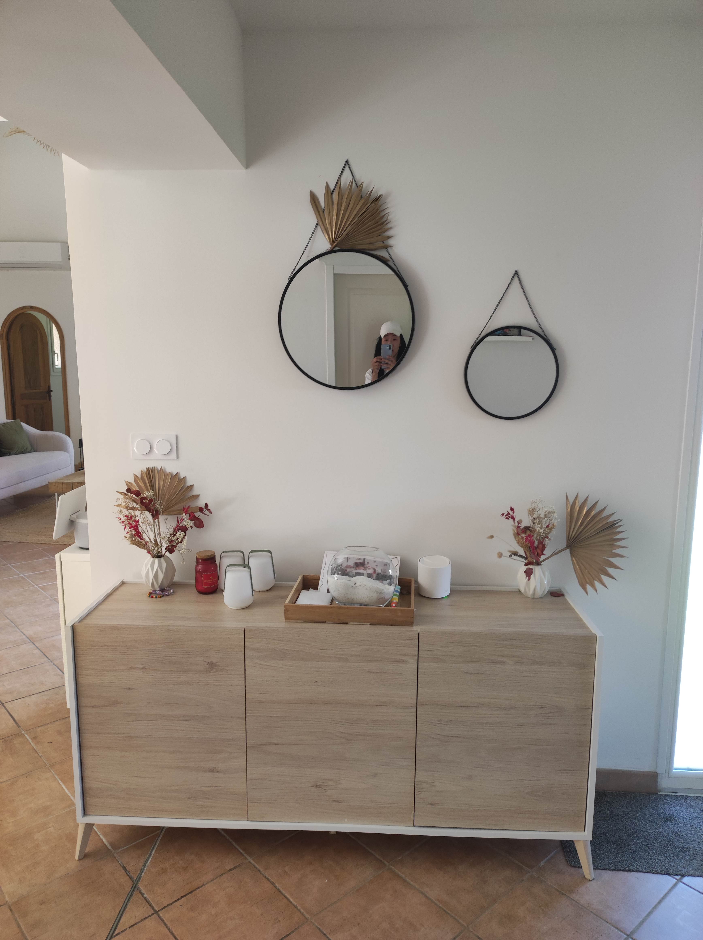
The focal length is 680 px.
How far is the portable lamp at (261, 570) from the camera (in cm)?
233.2
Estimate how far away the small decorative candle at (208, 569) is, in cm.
233.0
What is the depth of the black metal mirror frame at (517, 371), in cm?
222.2
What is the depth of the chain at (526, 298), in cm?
222.1
